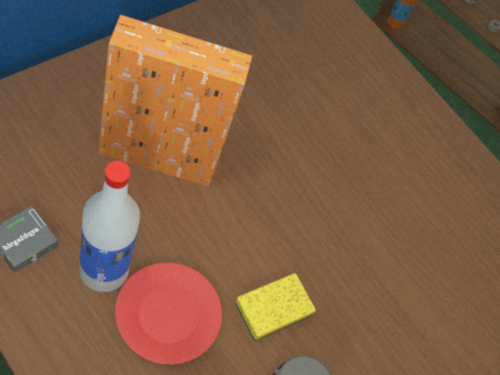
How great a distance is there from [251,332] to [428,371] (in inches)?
11.58

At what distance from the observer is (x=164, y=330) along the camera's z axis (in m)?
1.171

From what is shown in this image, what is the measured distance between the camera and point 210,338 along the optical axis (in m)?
1.170

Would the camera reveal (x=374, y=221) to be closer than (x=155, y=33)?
No

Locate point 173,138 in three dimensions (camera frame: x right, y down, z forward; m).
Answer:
(-0.120, -0.077, 1.217)

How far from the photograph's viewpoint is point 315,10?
1.573 m

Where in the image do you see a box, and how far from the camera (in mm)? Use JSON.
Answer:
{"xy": [169, 99], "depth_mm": 1134}

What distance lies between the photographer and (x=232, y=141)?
137.2 cm

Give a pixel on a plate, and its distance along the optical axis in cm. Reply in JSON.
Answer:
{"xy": [168, 313], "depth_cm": 118.5}

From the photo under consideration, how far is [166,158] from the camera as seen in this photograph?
1.269m

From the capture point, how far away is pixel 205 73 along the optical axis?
106.7 cm

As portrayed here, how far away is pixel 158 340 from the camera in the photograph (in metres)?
1.161

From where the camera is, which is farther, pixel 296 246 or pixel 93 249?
pixel 296 246

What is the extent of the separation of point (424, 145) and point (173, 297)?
0.576 meters

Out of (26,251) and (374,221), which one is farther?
(374,221)

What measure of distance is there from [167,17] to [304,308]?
2.059ft

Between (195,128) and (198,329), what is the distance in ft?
1.005

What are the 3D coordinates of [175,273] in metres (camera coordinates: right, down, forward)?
(-0.117, 0.134, 1.212)

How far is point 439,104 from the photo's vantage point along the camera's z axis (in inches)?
59.90
